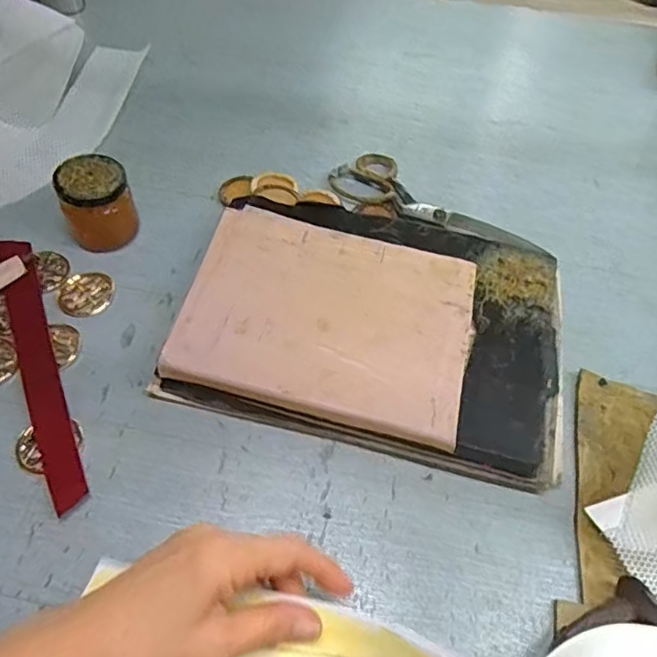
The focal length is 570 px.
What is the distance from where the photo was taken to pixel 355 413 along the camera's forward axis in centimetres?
40.1

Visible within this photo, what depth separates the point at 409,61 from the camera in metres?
0.74

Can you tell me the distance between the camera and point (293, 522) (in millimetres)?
396

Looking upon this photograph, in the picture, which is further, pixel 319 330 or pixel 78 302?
pixel 78 302

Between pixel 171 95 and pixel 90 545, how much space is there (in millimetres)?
481

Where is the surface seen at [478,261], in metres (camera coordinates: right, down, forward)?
(0.128, -0.057, 0.485)

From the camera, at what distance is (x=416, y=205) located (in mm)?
561

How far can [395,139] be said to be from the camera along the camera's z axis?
0.64 meters

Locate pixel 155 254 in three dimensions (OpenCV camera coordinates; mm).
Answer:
(-160, -69, 525)

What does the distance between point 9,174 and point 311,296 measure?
342mm

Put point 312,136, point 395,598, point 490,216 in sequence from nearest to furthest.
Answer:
point 395,598 < point 490,216 < point 312,136

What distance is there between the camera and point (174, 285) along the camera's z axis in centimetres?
51.0

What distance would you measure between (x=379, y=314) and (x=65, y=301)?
26.9cm

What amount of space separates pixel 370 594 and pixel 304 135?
47.0cm

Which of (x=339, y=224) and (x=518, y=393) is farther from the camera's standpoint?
(x=339, y=224)

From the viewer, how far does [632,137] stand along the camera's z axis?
26.51 inches

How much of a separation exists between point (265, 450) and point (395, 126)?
16.38 inches

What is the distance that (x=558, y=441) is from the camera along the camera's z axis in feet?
1.41

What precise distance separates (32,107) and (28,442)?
1.229ft

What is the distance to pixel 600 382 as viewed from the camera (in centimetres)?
46.5

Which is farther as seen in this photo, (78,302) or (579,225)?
(579,225)

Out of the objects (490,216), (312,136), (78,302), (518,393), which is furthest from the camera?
(312,136)

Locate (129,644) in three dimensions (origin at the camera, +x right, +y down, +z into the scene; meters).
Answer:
(-0.092, 0.147, 0.263)
